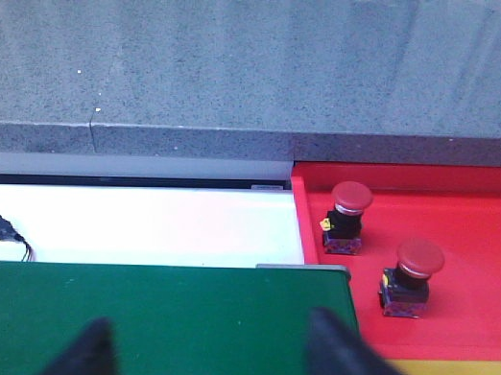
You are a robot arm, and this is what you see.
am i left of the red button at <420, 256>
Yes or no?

Yes.

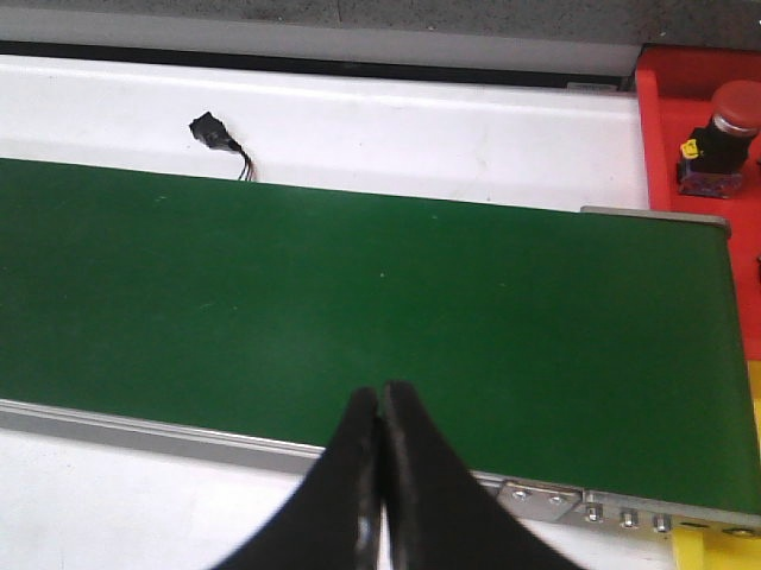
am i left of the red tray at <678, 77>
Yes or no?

Yes.

